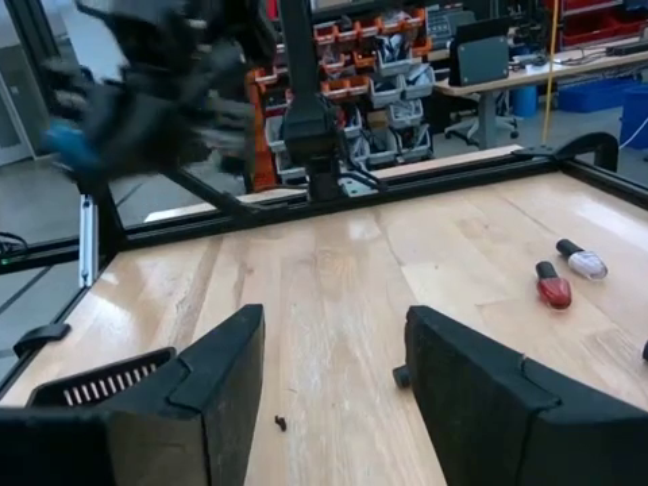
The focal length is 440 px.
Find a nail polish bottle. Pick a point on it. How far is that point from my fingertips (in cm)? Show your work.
Where the fingertips would meet: at (333, 319), depth ≈ 10.9 cm
Nail polish bottle: at (586, 263), depth ≈ 41.7 cm
Forward = object depth - fingertip depth = 41.7 - 10.9 = 30.8 cm
Right of the fingertips ≈ 27.5 cm
Down from the fingertips ≈ -0.1 cm
Straight-line distance = √(forward² + right² + down²) = √(30.8² + 27.5² + (-0.1)²) = 41.3 cm
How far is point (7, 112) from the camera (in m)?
4.893
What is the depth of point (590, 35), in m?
3.319
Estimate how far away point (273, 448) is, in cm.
31.0
